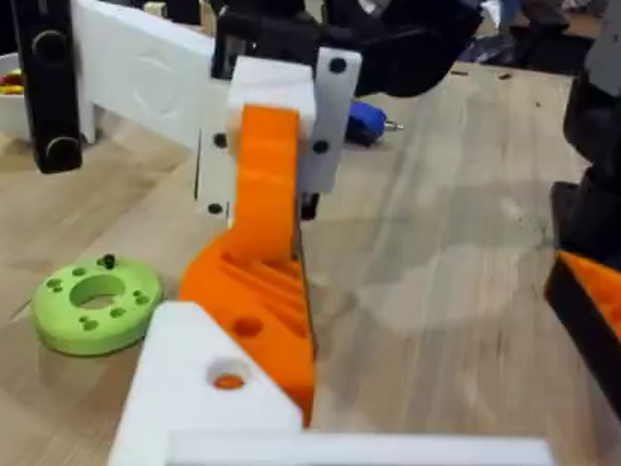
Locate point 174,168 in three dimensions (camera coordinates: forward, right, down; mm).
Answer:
(579, -145, -69)

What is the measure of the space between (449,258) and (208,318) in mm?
356

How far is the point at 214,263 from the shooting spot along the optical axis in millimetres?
174

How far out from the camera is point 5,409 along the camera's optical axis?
1.072ft

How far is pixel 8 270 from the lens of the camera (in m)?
0.431

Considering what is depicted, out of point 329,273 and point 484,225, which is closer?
point 329,273

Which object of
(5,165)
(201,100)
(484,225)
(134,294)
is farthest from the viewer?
(5,165)

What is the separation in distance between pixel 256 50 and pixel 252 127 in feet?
0.233

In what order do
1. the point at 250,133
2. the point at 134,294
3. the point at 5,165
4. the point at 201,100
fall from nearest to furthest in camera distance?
the point at 250,133 → the point at 201,100 → the point at 134,294 → the point at 5,165

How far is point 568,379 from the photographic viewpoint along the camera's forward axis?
0.372 meters

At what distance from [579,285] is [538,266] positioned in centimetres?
30.4

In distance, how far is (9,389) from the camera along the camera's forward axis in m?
0.338

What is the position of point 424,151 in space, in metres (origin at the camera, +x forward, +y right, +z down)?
(0.642, 0.132, -0.094)

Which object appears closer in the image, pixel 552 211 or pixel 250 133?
pixel 250 133

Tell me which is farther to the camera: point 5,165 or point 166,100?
point 5,165

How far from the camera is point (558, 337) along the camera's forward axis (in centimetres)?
40.4

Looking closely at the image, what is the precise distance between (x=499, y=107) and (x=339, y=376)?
1.780 feet

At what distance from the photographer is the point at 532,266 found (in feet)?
1.552

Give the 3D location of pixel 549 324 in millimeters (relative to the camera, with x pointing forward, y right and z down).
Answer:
(414, 178, 69)

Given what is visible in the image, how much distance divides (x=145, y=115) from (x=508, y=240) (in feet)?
1.136

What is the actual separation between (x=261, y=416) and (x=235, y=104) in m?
0.114

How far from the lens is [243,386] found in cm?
14.0

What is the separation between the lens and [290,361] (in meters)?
0.145
